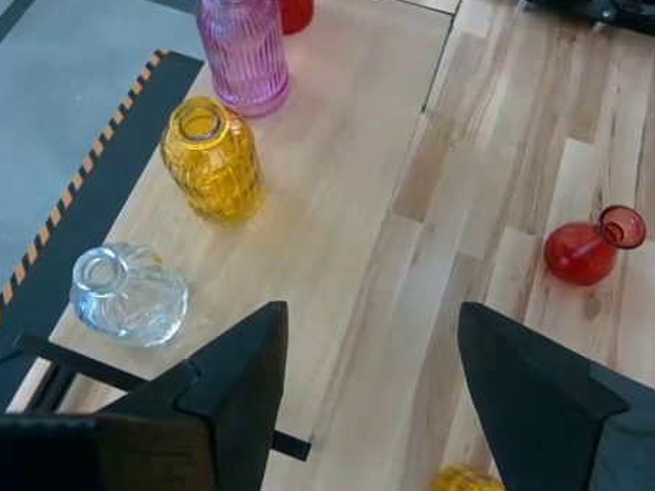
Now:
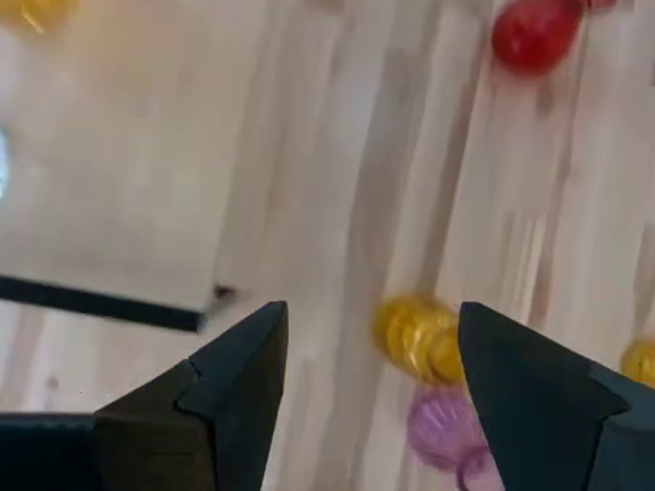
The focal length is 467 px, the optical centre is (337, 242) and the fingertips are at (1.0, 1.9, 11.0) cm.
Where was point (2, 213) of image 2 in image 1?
[173, 347]
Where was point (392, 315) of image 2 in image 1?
[449, 482]
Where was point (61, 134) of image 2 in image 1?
[225, 296]
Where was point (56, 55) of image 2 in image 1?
[235, 244]
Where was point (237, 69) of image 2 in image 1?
[355, 265]
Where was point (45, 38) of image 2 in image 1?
[230, 232]
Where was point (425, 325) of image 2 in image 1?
out of view
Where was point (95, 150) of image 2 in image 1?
[246, 310]
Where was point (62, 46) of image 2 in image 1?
[240, 239]
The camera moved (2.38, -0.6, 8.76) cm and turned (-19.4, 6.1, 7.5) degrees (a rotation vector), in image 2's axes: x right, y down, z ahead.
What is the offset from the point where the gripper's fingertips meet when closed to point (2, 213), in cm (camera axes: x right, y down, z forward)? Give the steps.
Match in image 1: (173, 347)
Lens distortion: small
With the camera's turn undone = (173, 347) rotated by (19.4, -6.1, -7.5) degrees = (125, 212)
Disparity in x = 125 - 2 = 123 px
Pixels from centre = 125 - 337 = -212 px
Depth = (focal length × move right - pixels from centre × move ahead) / disparity = (467 × 2.38 - (-212) × 8.76) / 123 = (1111.46 - (-1857.12)) / 123 = 2968.58 / 123 = 24.1 cm
Right of the camera ≈ -17.6 cm
Down from the camera ≈ -1.5 cm
Offset = (right, down, depth) - fingertips = (-17.6, -1.5, 24.1) - (1.0, 1.9, 11.0) = (-18.6, -3.4, 13.1) cm
Between the fingers? no
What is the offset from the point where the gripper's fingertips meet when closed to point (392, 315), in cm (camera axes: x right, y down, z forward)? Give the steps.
Match in image 1: (449, 482)
Lens distortion: small, but there's too little parallax to triangulate reliably
Depth by eye ≈ 36.0 cm
Right of the camera = (x - centre x) × depth / focal length = (392 - 337) × 36.0 / 467 = 4.2 cm
Down from the camera = (y - centre y) × depth / focal length = (315 - 242) × 36.0 / 467 = 5.6 cm
Offset = (right, down, depth) - fingertips = (4.2, 5.6, 36.0) - (1.0, 1.9, 11.0) = (3.2, 3.7, 25.0) cm
Between the fingers? no
